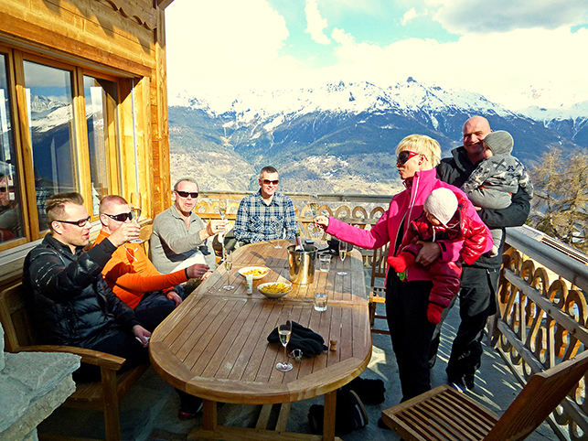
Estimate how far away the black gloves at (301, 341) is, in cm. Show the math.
Opposite edges: (273, 328), (326, 350)
Physical span ≈ 26.6 cm
Apparent span = √((326 - 273)² + (350 - 328)²) = 57 px
Focal length ≈ 370 px
Depth = focal length × physical span / apparent span = 370 × 26.6 / 57 = 172.7 cm
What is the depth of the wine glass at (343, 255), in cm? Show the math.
Opposite edges: (345, 242), (342, 276)
Physical span ≈ 28.4 cm
Apparent span = √((345 - 342)² + (276 - 242)²) = 34 px
Depth = focal length × physical span / apparent span = 370 × 28.4 / 34 = 309.1 cm
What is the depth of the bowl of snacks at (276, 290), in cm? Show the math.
Opposite edges: (257, 289), (291, 287)
Physical span ≈ 21.4 cm
Apparent span = √((291 - 257)² + (289 - 287)²) = 34 px
Depth = focal length × physical span / apparent span = 370 × 21.4 / 34 = 232.9 cm
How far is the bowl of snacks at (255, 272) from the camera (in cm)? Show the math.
Opposite edges: (238, 271), (268, 271)
Physical span ≈ 22.7 cm
Apparent span = 268 - 238 = 30 px
Depth = focal length × physical span / apparent span = 370 × 22.7 / 30 = 280.0 cm
